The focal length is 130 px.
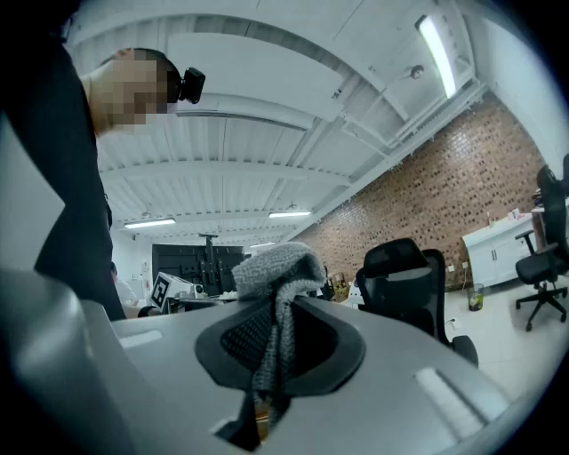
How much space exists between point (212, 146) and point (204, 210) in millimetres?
1817

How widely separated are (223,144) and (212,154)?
242mm

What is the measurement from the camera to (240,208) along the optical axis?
3269 mm

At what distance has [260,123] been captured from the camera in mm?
1431

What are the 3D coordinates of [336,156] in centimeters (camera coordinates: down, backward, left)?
(-133.8, -229.0, -96.6)

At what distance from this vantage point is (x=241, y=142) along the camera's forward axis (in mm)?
1628

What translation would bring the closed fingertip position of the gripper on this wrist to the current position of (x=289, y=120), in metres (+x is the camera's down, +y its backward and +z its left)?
(-1.179, -1.090, -0.048)

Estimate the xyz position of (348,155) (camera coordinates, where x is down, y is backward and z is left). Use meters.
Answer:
(-1.398, -2.309, -1.241)

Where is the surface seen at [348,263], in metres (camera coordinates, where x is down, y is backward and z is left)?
(0.942, -3.238, -1.646)

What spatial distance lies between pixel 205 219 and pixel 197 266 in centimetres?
210.7

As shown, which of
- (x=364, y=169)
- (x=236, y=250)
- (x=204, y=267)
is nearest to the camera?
(x=204, y=267)

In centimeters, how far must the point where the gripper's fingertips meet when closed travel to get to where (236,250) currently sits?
191.5

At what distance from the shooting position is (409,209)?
6.299 ft

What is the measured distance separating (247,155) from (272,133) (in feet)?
1.704

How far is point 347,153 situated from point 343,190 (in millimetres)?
1171

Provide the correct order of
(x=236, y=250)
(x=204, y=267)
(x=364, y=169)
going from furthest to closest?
(x=364, y=169) > (x=236, y=250) > (x=204, y=267)

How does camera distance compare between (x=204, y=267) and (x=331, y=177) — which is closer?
(x=204, y=267)

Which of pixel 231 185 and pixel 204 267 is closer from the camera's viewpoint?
pixel 204 267

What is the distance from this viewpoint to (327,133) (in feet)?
5.705

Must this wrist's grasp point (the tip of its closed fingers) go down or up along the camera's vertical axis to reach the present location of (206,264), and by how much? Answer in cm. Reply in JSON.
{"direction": "down", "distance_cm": 36.9}

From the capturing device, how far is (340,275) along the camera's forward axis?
3.406m

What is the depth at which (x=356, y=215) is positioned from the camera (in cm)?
298.2

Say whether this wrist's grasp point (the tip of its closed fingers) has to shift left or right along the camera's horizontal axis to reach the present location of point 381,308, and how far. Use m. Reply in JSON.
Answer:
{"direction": "right", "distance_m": 0.572}

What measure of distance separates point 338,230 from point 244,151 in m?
2.961

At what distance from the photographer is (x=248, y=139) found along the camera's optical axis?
5.249ft

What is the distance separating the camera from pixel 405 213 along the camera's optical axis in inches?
78.30

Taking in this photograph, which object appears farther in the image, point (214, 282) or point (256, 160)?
point (256, 160)
